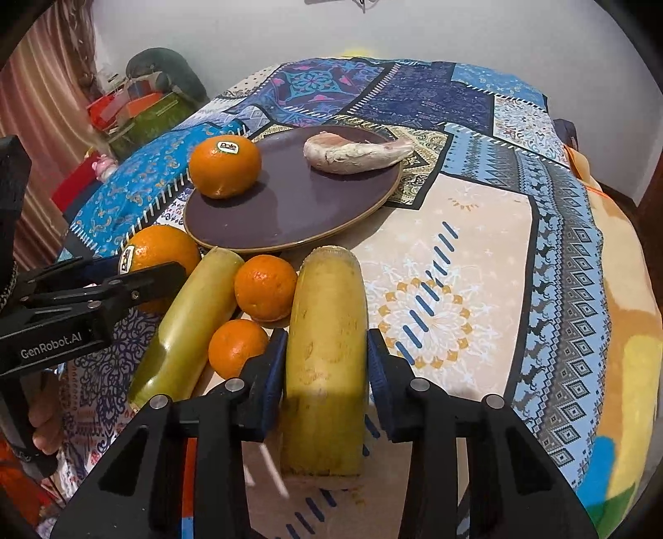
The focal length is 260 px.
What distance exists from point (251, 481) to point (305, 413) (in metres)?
0.057

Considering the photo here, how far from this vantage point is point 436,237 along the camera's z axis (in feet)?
0.524

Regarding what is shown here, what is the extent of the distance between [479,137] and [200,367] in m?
0.374

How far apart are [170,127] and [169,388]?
1.545 m

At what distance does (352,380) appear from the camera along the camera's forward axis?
9.3 cm

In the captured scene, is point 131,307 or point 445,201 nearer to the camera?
point 131,307

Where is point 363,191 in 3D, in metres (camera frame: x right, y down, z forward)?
(0.030, -0.063, 0.184)

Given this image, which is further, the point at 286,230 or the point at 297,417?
the point at 286,230

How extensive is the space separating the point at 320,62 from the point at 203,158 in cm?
41.9

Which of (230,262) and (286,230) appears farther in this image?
(286,230)

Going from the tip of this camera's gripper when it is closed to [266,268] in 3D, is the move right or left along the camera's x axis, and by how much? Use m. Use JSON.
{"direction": "left", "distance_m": 0.031}

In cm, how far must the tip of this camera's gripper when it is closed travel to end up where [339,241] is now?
7.1

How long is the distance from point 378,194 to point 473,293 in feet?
0.297

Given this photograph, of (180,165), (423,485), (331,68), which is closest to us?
(423,485)

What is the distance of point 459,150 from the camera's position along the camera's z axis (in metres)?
0.232

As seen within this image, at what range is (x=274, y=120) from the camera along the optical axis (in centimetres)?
31.9

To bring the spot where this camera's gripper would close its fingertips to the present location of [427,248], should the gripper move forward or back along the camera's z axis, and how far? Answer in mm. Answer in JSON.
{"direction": "forward", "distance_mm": 26}

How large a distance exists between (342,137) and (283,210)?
106mm

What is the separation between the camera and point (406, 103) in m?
0.312

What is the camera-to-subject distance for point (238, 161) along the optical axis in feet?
0.616

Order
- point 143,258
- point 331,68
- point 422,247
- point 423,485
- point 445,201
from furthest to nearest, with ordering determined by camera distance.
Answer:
point 331,68, point 445,201, point 422,247, point 143,258, point 423,485

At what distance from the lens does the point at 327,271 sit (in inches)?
4.49

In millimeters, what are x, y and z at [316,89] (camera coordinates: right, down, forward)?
(-13, -315, 354)

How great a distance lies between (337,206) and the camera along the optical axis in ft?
0.597

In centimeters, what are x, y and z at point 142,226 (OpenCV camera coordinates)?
(-19.5, -5.2, 22.2)

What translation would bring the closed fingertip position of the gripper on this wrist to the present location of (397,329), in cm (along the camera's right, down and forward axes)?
(3.7, -0.8, 0.0)

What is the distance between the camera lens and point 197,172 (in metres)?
0.189
